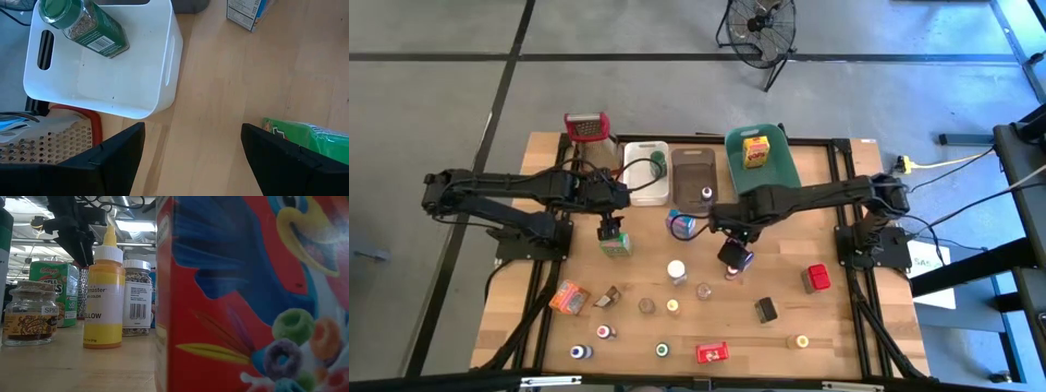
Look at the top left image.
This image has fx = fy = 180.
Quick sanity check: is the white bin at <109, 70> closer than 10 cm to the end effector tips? no
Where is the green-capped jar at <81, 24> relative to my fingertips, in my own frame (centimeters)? left 11.7 cm, up 6.8 cm and forward 11.8 cm
